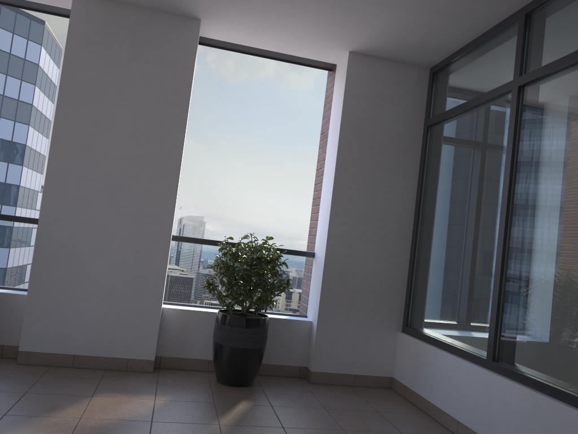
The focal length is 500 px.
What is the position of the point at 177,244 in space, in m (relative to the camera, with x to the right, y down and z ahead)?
(-0.98, 0.24, 4.39)

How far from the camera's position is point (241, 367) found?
3.83m

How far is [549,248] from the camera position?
2.85 m

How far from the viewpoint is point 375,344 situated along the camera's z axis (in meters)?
4.39

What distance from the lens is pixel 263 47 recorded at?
4580 mm

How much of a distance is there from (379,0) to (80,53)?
7.64 feet

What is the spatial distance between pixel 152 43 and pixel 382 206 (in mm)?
2379

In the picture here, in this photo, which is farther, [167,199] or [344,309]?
[344,309]

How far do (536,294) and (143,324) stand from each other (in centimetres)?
284

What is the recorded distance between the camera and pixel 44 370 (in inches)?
146

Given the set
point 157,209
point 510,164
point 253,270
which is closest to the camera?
point 510,164

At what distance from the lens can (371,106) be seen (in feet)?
14.6

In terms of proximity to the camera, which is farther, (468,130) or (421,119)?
(421,119)

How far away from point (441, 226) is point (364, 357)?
1319mm

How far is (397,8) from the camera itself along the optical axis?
357 centimetres

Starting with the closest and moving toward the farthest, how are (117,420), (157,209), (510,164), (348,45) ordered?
(117,420)
(510,164)
(157,209)
(348,45)

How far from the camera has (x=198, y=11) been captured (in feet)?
13.1

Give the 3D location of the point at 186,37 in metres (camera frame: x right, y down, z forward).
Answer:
(-0.84, -1.48, 4.12)

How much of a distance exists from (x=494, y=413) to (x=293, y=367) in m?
1.81

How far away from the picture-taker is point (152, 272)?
4001 millimetres

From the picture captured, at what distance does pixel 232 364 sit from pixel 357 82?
261 centimetres

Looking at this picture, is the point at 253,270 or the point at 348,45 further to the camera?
the point at 348,45

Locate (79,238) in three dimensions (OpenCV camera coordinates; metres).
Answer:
(-1.63, 0.16, 3.89)
